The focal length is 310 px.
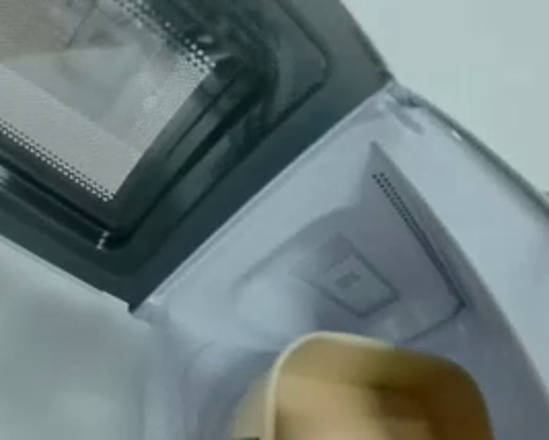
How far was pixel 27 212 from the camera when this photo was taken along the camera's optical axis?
0.583 feet

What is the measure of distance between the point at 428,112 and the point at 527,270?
0.312 ft

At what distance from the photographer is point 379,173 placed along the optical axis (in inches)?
7.05

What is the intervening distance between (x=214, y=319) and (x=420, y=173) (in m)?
0.187

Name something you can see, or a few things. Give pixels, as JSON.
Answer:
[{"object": "container", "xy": [406, 410]}, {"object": "microwave door", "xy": [27, 23]}]

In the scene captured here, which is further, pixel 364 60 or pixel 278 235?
pixel 278 235

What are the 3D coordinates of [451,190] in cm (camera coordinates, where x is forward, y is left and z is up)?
(12.1, -7.3, 1.4)

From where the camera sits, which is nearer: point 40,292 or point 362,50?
point 362,50

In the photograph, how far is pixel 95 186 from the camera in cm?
19.0

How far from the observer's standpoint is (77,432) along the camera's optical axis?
14.7cm

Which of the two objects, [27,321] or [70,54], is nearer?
[70,54]

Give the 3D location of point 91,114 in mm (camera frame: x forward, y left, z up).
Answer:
(167, 105, 66)

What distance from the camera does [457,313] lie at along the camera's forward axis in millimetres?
312

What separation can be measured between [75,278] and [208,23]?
0.643ft

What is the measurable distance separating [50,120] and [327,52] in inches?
6.31

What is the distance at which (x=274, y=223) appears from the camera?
202 mm

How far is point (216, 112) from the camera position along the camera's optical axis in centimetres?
17.2

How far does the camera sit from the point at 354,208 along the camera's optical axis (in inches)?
7.81
